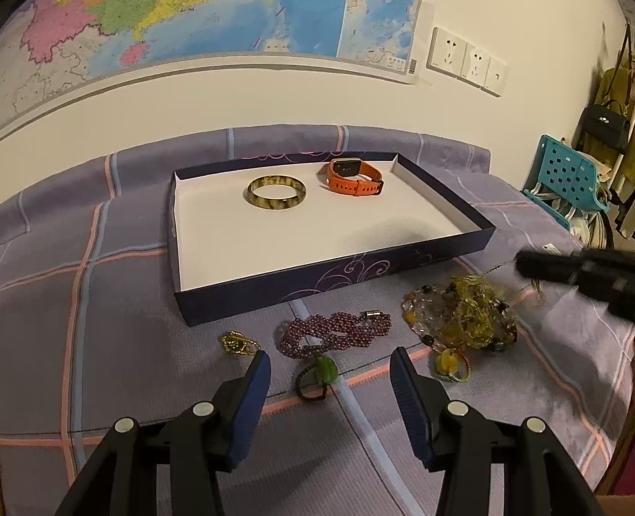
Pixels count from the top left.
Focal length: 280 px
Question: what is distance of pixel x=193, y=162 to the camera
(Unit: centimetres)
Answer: Depth: 33.3cm.

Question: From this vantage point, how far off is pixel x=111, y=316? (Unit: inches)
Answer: Close to 6.1in.

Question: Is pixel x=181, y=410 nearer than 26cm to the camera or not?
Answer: yes

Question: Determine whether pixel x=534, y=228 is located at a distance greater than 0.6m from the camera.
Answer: no

